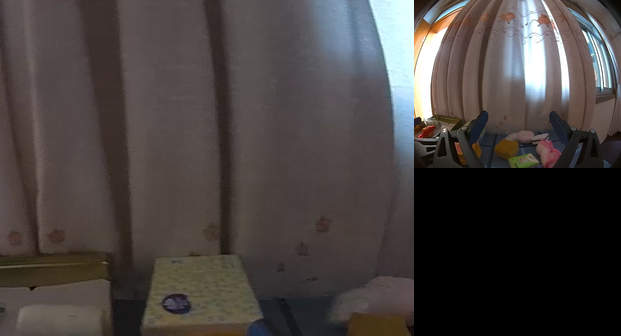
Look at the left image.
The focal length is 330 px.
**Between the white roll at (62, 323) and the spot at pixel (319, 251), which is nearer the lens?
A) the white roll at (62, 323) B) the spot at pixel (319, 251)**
A

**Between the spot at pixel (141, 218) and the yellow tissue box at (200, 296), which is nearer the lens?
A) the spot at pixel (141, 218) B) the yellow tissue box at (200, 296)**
B

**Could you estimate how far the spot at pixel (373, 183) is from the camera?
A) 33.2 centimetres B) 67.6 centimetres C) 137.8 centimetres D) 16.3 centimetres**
A

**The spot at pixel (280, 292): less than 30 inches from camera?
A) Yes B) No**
A

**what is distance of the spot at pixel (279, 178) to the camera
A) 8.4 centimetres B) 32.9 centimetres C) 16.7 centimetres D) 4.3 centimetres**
B

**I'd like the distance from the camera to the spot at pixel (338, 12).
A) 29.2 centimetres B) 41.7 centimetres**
A

